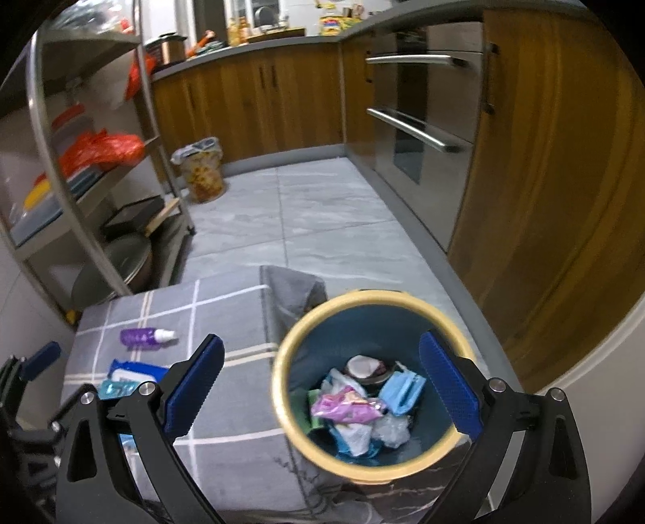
Prompt: Measure the spot at pixel 332,391 to the spot at pixel 265,179, straight line.
A. 246.8 centimetres B. 120.6 centimetres
Response: B. 120.6 centimetres

Prompt: Determine whether the bin at 282,387 or the pink wrapper at 347,405 is closer to the camera.
A. the bin B. the pink wrapper
Response: A. the bin

Prompt: In this image, which is closer: the blue mask at 403,389 or the spot at pixel 265,179?
A. the blue mask at 403,389 B. the spot at pixel 265,179
Response: A. the blue mask at 403,389

Prompt: Depth reading at the purple spray bottle at 141,335?
A. 32.8 centimetres B. 54.3 centimetres C. 89.9 centimetres D. 148.8 centimetres
Response: A. 32.8 centimetres

Prompt: From this vantage point, how far off is the spot at pixel 479,313?
A. 51.3 centimetres B. 93.9 centimetres
Response: A. 51.3 centimetres

Prompt: What distance separates the pink wrapper at 347,405 from the purple spray bottle at 141,335?
A. 17.3 centimetres B. 35.7 centimetres
Response: B. 35.7 centimetres

Prompt: What's the z-distance of the spot at pixel 332,391 from the camera?
A. 19.7 centimetres B. 39.4 centimetres
Response: B. 39.4 centimetres

Prompt: Quick one: depth of the spot at pixel 393,72?
A. 60.6 centimetres B. 125.4 centimetres
Response: A. 60.6 centimetres

